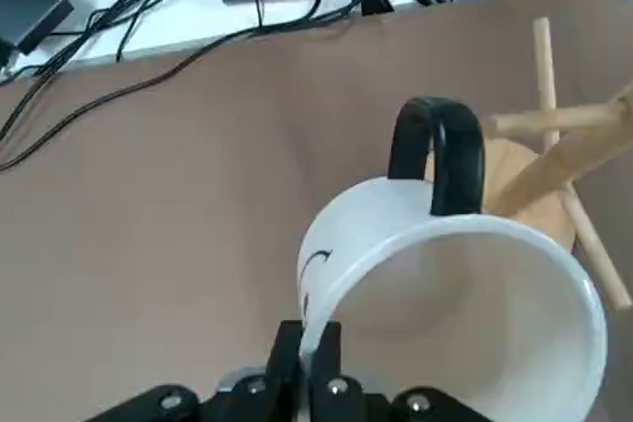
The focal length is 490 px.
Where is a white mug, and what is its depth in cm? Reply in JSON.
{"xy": [457, 300], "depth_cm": 20.7}
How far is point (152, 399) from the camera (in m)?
0.103
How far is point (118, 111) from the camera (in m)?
0.447
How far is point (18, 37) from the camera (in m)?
0.441
